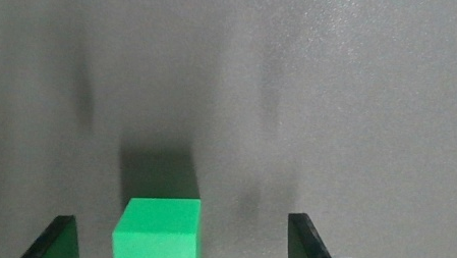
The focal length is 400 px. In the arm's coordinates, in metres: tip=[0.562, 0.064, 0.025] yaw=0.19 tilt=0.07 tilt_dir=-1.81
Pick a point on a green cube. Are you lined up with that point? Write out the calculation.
Green cube: at (157, 253)
Where the gripper would land: (184, 243)
Gap right in the picture ≈ -0.011 m
Gap up in the picture ≈ -0.003 m
Picture right, in the arm's axes = (cos(yaw), sin(yaw)) = (cos(0.19), sin(0.19)) = (0.982, 0.189)
Picture up, in the arm's axes = (-sin(yaw), cos(yaw)) = (-0.189, 0.982)
Move = gap right · picture right + gap up · picture up = -0.011 · (0.982, 0.189) + (-0.003) · (-0.189, 0.982) = (-0.010, -0.005) m
New position = tip + move = (0.562, 0.064) + (-0.010, -0.005) = (0.552, 0.059) m
Distance to move = √((-0.010)² + (-0.005)²) = 0.011 m
Lined up (within 0.02 m)? 0.011 < 0.02, so yes
